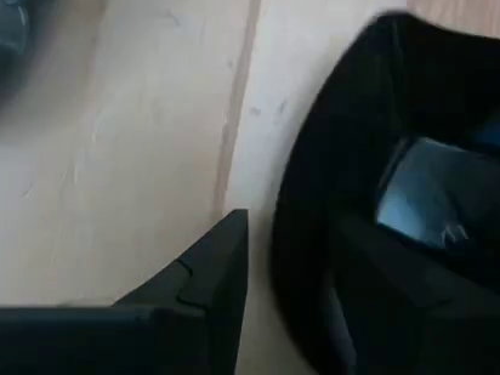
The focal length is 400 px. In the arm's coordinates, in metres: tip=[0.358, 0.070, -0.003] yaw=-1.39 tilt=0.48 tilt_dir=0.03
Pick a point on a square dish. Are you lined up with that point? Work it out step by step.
Square dish: at (445, 181)
Where the gripper would land: (291, 226)
Offset right in the image ≈ 0.041 m
Offset up in the image ≈ 0.013 m
Image right, in the arm's axes = (cos(yaw), sin(yaw)) = (cos(-1.39), sin(-1.39)) = (0.180, -0.984)
Image up, in the arm's axes = (-sin(yaw), cos(yaw)) = (0.984, 0.180)
Move = offset right × image right + offset up × image up = 0.041 × (0.180, -0.984) + 0.013 × (0.984, 0.180) = (0.020, -0.038) m
Goal = tip + move = (0.358, 0.070) + (0.020, -0.038) = (0.378, 0.032) m
Distance to move = √(0.020² + (-0.038)²) = 0.043 m
Lined up (within 0.02 m)? 0.043 ≥ 0.02, so no
